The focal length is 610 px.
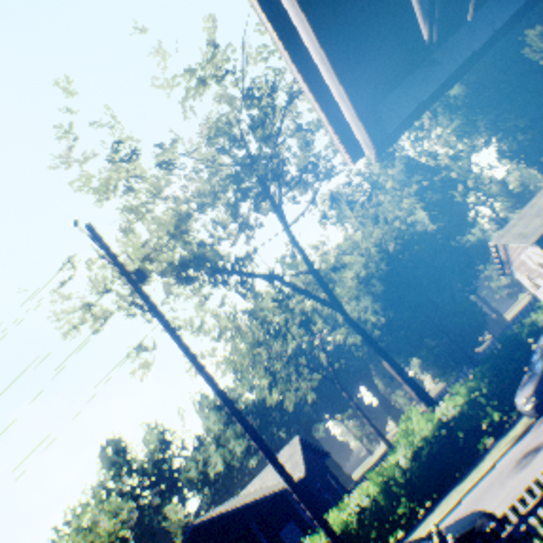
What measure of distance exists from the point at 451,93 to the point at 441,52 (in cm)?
6367

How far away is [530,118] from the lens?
237 feet

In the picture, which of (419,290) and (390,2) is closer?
(390,2)

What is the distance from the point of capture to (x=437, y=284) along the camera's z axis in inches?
2634

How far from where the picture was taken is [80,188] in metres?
25.1

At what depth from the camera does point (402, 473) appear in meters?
26.2

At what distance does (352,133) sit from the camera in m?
2.79

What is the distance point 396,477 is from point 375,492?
1.08 meters

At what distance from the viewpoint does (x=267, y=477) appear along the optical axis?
4391 centimetres

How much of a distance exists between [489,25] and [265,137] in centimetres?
2602

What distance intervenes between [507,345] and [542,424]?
6.04 m

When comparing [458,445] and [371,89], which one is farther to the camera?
[458,445]

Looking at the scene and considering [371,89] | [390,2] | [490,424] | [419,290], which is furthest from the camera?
[419,290]

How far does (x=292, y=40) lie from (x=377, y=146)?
73 cm

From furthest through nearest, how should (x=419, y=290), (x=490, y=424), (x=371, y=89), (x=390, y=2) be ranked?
1. (x=419, y=290)
2. (x=490, y=424)
3. (x=371, y=89)
4. (x=390, y=2)

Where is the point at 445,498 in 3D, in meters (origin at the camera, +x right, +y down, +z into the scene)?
(6.47, 8.08, 24.47)

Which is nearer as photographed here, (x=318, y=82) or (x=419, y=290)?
(x=318, y=82)

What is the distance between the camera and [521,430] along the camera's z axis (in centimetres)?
2255

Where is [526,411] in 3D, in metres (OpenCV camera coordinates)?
(8.61, 4.44, 21.65)

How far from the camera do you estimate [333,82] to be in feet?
7.86

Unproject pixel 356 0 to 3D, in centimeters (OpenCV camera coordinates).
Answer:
(35, -110, 229)

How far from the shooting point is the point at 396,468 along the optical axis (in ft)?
87.1

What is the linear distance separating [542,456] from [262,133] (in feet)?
57.5
